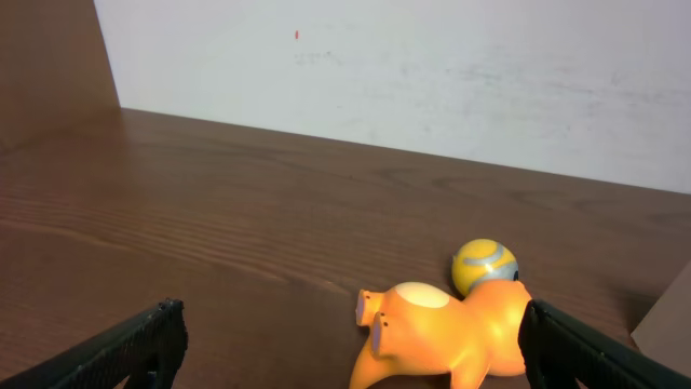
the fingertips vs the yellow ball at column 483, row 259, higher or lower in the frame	lower
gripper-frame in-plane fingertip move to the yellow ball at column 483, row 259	117 millimeters right, 110 millimeters down
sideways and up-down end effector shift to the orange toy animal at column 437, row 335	57 millimeters right, 104 millimeters down
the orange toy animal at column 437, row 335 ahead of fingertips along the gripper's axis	88 millimeters
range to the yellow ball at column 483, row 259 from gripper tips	238 millimeters
